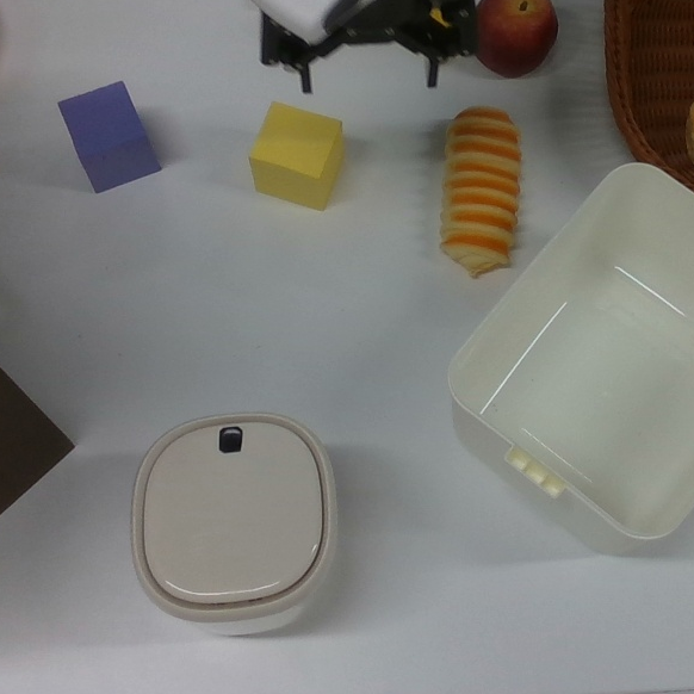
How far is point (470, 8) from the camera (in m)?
0.699
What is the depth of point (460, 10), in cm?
69.8
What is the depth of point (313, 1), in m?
0.579
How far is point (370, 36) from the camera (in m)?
0.720
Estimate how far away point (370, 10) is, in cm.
64.9
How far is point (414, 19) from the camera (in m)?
0.707
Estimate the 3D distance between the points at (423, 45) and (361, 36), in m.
0.043
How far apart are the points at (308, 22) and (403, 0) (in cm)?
9.1
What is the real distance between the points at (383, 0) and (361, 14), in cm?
1.9
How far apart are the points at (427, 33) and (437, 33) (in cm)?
2.0
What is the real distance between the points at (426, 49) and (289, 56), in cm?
9.6
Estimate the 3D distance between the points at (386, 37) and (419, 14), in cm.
3.3
